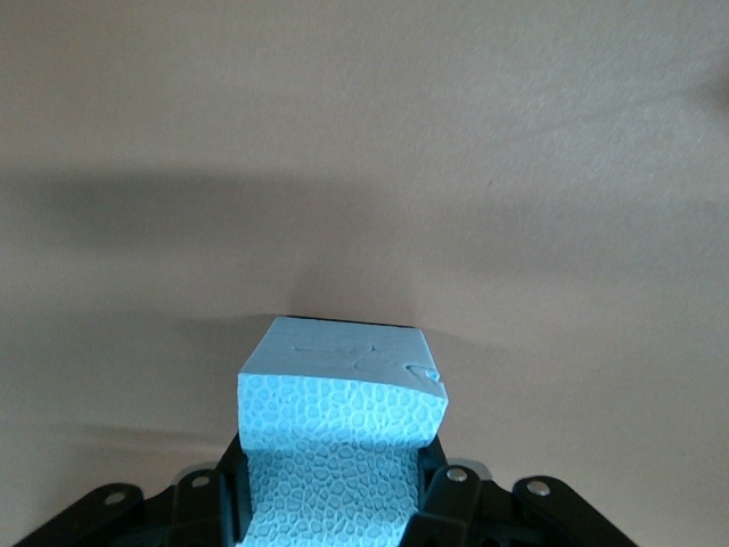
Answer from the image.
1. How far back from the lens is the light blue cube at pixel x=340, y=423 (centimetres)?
In camera coordinates, the light blue cube at pixel x=340, y=423 has a depth of 12.4 centimetres.
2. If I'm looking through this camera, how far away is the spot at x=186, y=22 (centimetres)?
In this image, the depth of the spot at x=186, y=22 is roughly 16.1 centimetres.
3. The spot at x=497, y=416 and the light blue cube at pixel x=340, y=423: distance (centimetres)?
The actual distance between the spot at x=497, y=416 and the light blue cube at pixel x=340, y=423 is close to 9.7 centimetres.
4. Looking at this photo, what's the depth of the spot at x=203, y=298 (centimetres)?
The spot at x=203, y=298 is at a depth of 18.6 centimetres.
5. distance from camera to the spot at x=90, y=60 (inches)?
The spot at x=90, y=60 appears at a camera distance of 6.5 inches.
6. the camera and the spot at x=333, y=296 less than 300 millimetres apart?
Yep.
